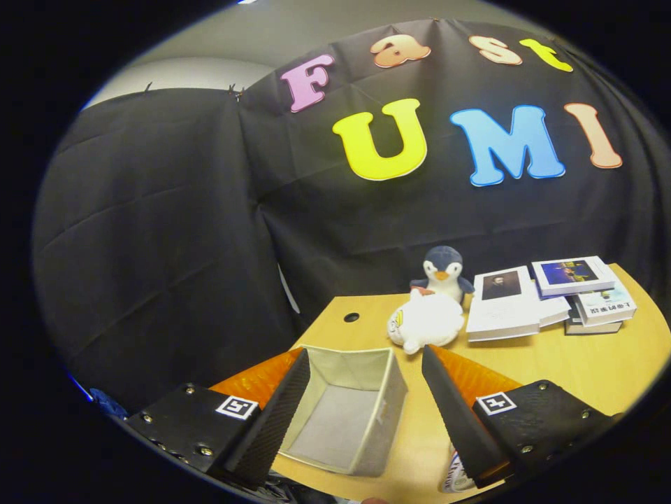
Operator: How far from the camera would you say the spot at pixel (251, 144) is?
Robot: 95.5 cm
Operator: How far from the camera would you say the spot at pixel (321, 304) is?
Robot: 111.8 cm
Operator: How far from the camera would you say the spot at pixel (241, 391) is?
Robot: 8.5 cm
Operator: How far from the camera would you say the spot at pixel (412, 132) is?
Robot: 64.8 cm
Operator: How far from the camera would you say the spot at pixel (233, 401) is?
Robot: 6.9 cm
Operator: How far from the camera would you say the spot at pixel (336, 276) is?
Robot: 101.4 cm
